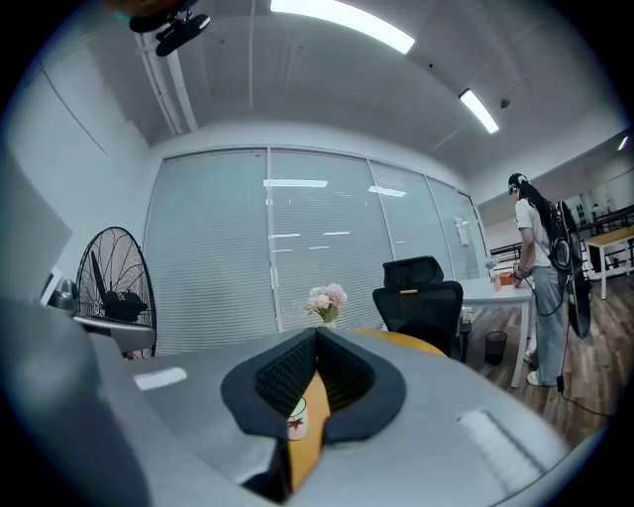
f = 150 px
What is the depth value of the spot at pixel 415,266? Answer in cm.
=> Approximately 68.7cm.
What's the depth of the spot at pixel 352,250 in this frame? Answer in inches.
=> Around 49.2in.
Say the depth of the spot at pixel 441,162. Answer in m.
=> 2.240m from the camera.
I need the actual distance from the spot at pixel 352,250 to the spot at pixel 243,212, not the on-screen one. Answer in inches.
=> About 36.8in.
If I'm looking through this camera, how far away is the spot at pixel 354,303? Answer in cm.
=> The spot at pixel 354,303 sits about 116.0cm away.
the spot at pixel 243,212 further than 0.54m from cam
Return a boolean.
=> True
